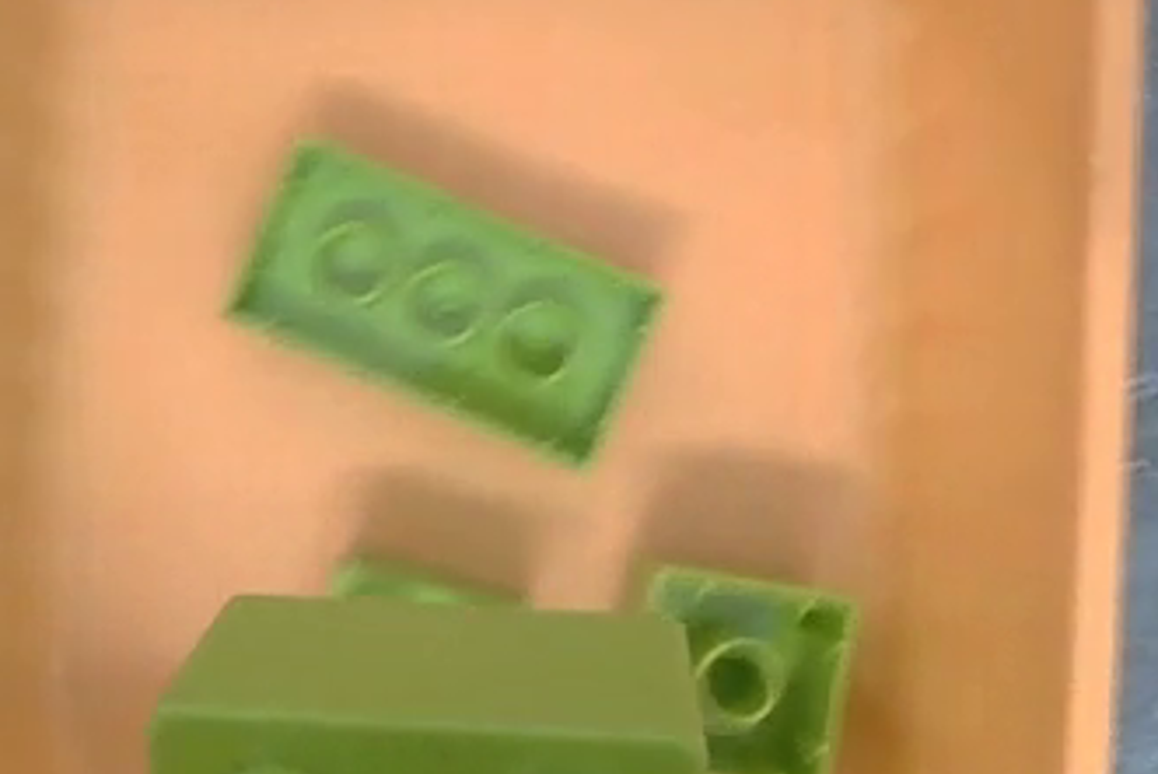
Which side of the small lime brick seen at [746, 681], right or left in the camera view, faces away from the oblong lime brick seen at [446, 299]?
right
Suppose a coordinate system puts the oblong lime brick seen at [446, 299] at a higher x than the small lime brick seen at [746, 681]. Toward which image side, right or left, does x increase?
left
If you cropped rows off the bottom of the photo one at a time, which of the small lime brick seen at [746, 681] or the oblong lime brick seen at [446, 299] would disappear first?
the small lime brick
